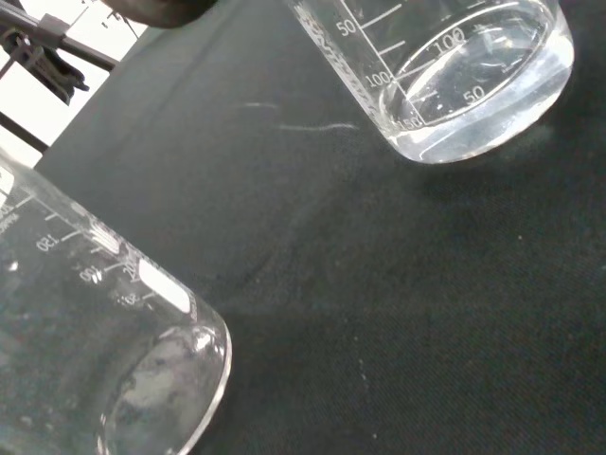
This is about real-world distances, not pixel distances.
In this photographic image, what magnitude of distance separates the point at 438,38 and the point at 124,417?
13.5 cm

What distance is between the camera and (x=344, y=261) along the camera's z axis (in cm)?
18.3

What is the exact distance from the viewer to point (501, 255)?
5.71 inches

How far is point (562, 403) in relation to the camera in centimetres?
11.2

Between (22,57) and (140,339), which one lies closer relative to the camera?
(140,339)

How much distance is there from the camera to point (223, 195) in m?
0.270

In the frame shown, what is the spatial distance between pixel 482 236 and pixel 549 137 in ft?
0.115

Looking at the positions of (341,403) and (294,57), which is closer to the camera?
(341,403)

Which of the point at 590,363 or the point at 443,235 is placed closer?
the point at 590,363

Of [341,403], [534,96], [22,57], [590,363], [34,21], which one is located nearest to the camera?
[590,363]

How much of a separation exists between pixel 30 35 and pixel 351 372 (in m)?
0.673

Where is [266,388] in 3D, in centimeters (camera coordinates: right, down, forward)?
(-1.1, 4.6, 16.8)

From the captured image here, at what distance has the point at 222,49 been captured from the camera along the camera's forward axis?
430mm

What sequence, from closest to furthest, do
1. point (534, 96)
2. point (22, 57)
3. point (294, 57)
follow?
point (534, 96) → point (294, 57) → point (22, 57)

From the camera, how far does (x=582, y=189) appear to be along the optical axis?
14.3 cm

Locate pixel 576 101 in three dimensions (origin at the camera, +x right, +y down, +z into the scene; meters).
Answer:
(0.076, -0.035, 0.163)

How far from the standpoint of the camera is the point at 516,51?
6.43 inches

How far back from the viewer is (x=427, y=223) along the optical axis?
169 mm

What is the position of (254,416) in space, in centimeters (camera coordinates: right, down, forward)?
(-1.4, 5.3, 16.3)

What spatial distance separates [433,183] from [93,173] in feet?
1.088

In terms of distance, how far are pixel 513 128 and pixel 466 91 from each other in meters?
0.019

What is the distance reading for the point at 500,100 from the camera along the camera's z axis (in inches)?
6.55

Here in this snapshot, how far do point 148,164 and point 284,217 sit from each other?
0.590 ft
